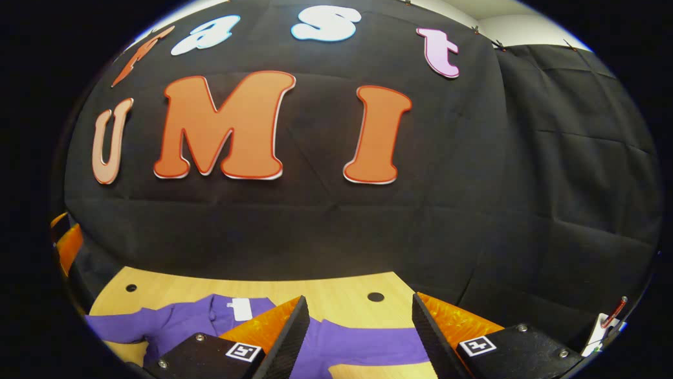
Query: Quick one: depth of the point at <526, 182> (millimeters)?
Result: 560 millimeters.
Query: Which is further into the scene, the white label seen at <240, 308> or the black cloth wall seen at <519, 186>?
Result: The black cloth wall.
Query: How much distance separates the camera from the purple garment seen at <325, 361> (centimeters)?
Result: 27.5 centimeters.
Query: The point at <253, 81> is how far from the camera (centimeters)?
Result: 42.7 centimeters.
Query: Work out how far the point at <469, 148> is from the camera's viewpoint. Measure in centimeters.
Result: 62.3 centimeters.
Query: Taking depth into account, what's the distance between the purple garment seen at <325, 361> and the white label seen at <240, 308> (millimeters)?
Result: 273 millimeters.
